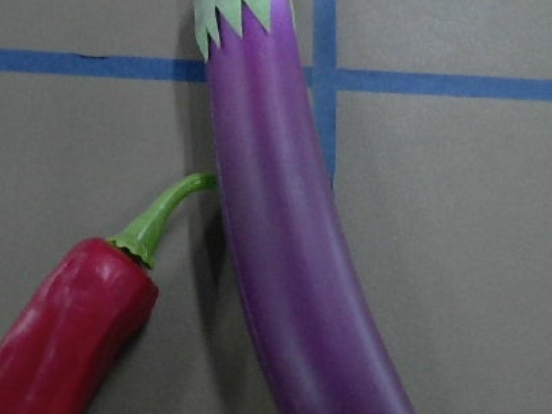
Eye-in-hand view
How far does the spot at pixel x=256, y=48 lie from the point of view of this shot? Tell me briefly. Maybe 22.7cm.
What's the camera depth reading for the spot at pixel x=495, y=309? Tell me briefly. Roughly 23.9cm.
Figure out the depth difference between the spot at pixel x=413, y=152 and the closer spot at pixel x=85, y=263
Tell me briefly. Something like 5.3cm.
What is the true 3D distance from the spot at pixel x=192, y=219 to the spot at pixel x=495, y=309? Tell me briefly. About 12.3cm, straight-line.
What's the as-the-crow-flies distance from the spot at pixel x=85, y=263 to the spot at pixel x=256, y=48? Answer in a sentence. My estimate is 9.6cm.
